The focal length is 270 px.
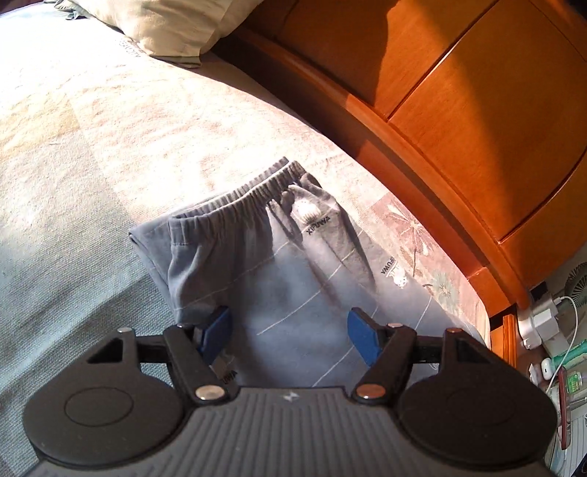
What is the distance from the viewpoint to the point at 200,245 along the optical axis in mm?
140

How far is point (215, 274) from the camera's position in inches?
5.73

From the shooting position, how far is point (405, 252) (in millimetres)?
322

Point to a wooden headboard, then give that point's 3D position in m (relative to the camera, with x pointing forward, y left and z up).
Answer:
(459, 110), at (0.317, -0.255, 0.207)

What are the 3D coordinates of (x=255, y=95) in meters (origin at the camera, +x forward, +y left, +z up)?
(0.393, 0.057, 0.247)

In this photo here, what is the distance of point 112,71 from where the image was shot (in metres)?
0.254

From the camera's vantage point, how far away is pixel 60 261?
11.9cm

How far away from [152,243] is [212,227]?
1.36 inches

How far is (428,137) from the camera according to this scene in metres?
0.361

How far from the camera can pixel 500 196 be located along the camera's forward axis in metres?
0.333

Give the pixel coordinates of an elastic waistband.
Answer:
(239, 195)

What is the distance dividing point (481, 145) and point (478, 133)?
1.9 centimetres

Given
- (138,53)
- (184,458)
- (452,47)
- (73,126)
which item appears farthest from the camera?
(138,53)

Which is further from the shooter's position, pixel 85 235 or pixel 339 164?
pixel 339 164

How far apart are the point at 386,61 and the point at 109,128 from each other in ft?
1.286

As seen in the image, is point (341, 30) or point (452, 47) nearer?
point (452, 47)

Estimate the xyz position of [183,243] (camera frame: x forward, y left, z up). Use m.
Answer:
(0.136, 0.056, 0.002)

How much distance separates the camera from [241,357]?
132 mm

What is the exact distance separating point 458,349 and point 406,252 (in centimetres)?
26.5
